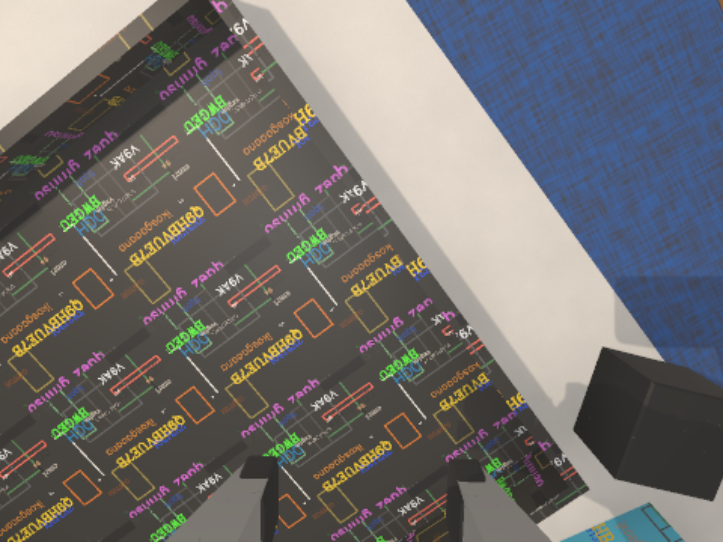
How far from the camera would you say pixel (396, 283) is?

I'd estimate 10.9 in.

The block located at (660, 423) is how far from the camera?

It's 9.5 in away.

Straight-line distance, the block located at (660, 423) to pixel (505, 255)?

Around 4.3 in, point to point.

